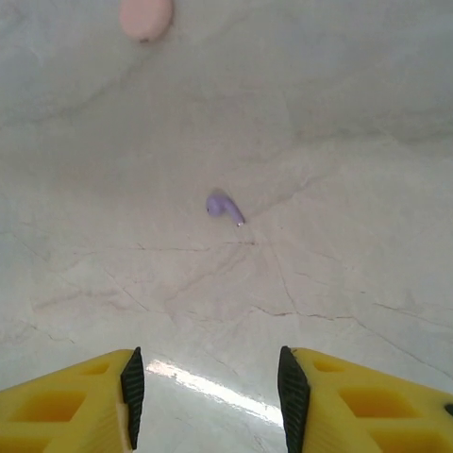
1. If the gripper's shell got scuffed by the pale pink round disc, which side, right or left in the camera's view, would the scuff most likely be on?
Left.
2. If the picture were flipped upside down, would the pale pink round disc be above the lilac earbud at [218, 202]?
No.
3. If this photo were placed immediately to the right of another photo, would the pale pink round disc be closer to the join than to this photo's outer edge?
Yes.
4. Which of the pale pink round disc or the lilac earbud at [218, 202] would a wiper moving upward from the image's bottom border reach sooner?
The lilac earbud.
